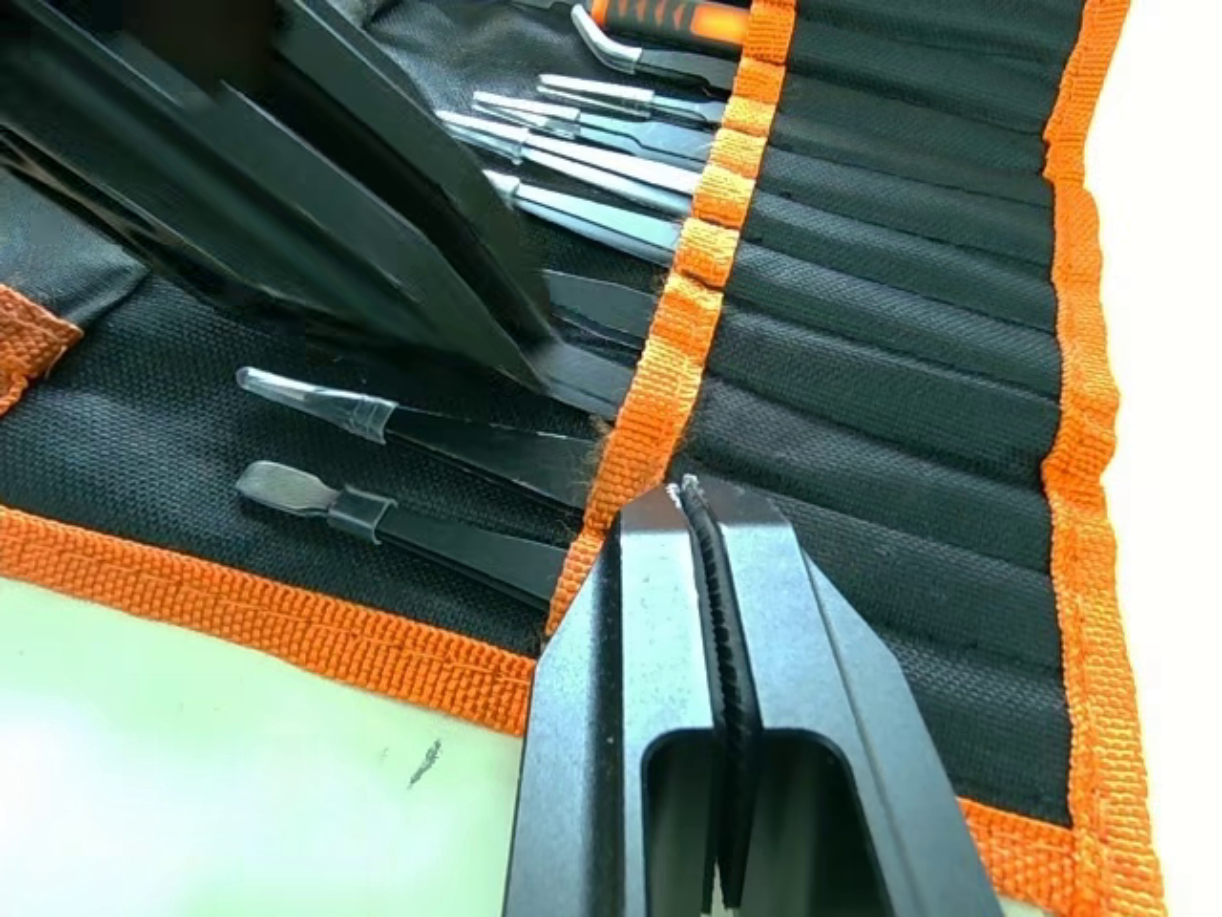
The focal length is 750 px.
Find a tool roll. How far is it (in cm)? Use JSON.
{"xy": [871, 352], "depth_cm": 12.3}
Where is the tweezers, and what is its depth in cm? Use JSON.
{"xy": [520, 568], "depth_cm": 10.3}
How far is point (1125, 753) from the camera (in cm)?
9.4
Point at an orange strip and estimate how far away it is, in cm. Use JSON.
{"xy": [35, 339], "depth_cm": 11.6}
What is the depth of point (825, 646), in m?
0.065
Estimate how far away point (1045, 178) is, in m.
0.150
